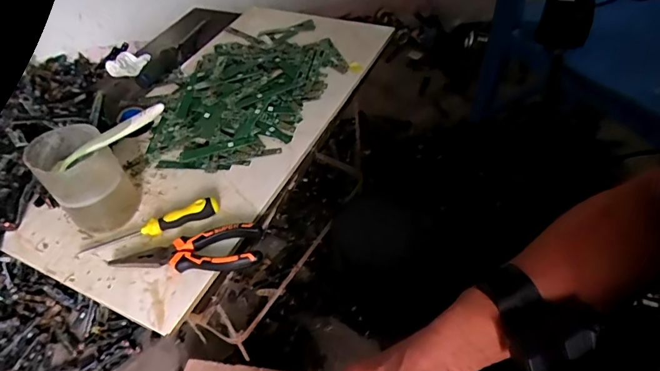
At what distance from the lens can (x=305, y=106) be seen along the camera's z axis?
608 millimetres

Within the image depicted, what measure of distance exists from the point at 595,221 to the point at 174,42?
2.332 feet

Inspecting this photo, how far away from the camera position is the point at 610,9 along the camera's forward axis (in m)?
0.673

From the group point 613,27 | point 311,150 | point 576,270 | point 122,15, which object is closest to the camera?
point 576,270

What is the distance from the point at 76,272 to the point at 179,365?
42.5cm

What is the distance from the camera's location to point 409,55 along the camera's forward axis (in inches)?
47.67

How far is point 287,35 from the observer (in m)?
0.731

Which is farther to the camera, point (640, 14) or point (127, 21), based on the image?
point (127, 21)

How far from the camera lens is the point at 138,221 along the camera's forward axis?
0.498 m

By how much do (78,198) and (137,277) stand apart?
0.101 meters

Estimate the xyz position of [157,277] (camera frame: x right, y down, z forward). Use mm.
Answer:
(-177, 95, 448)

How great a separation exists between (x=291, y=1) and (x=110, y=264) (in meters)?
1.076

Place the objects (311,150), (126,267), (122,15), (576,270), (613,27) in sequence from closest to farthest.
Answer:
(576,270)
(126,267)
(311,150)
(613,27)
(122,15)

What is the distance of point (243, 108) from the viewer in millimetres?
585

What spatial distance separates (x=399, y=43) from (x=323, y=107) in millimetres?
708

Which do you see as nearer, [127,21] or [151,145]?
[151,145]

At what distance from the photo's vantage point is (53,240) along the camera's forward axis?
48.5 cm

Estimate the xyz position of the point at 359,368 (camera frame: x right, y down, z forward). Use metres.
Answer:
(0.024, 0.148, 0.354)

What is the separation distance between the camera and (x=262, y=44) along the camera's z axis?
0.700 metres

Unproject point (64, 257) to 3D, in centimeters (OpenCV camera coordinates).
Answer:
(-28.6, 7.7, 47.1)

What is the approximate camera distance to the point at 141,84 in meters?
0.665

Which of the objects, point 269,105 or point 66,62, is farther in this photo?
point 66,62

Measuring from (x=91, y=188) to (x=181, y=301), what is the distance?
0.152 meters
